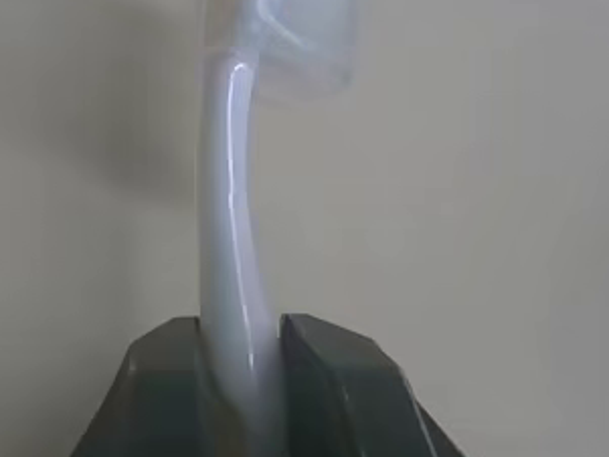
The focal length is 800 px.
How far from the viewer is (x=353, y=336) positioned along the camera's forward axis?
0.274ft

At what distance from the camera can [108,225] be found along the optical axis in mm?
115

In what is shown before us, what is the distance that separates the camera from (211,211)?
0.312 ft

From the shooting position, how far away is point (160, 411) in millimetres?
65

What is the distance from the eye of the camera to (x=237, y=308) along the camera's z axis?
0.290 feet
